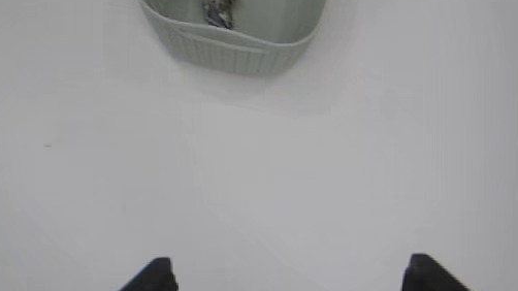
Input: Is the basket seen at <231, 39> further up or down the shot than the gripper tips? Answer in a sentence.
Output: In the shot, the basket seen at <231, 39> appears further up.
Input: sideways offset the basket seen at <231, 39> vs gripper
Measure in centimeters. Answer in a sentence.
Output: The side offset from the fingertips to the basket seen at <231, 39> works out to 3.8 centimeters left.
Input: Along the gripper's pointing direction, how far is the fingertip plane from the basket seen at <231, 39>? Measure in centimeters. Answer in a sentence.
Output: The remaining forward travel before the fingers are even with the basket seen at <231, 39> is 30.0 centimeters.
